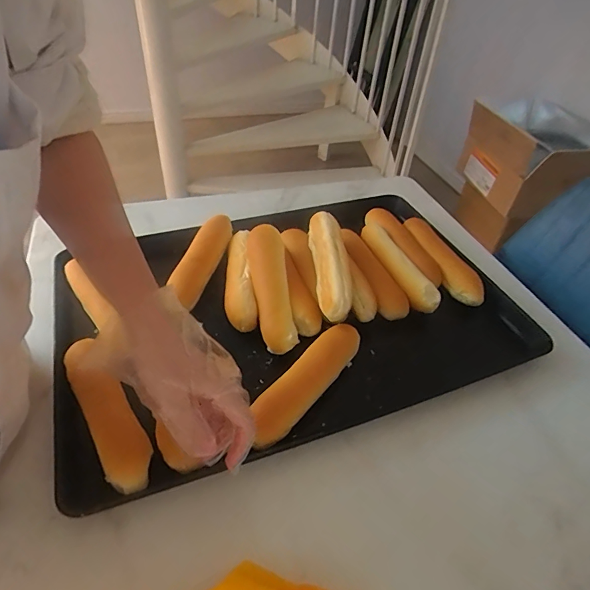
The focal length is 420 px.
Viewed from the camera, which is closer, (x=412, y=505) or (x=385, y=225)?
(x=412, y=505)

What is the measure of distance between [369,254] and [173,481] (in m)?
0.408

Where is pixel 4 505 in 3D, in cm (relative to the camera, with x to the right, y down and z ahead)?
(-26.8, 19.5, 38.7)

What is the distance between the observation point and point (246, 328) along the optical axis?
0.532 m

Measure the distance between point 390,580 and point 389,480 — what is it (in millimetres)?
86

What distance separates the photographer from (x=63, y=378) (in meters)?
0.458

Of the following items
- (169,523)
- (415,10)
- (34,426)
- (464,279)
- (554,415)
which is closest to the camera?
(169,523)

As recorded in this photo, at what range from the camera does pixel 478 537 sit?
391 millimetres

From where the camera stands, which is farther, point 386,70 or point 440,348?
point 386,70

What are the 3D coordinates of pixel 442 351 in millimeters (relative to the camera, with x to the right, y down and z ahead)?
(185, 70, 524)

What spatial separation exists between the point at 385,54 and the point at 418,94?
1.093 feet

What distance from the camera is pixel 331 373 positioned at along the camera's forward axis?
46.3cm

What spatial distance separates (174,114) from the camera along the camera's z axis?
159.8 centimetres

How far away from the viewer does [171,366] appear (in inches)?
12.52

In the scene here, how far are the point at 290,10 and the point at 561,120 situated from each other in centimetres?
140.1

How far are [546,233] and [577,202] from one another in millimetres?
62

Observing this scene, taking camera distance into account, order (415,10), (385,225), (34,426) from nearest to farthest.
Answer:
1. (34,426)
2. (385,225)
3. (415,10)

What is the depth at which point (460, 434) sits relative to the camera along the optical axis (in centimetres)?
45.7

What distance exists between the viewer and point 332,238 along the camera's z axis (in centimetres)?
56.9

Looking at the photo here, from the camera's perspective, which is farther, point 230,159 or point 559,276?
point 230,159

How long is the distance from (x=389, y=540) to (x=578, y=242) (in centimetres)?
48.5

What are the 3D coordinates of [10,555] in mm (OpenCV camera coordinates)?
(-245, 224, 361)

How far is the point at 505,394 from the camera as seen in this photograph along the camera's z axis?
1.598 feet
